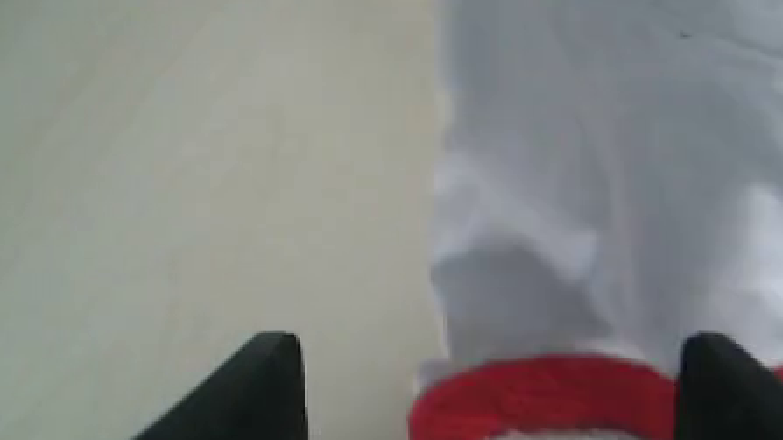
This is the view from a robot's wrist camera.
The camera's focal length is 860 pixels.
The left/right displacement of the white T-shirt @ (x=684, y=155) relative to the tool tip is 5.0 cm to the right.
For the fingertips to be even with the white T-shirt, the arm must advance 10.8 cm.
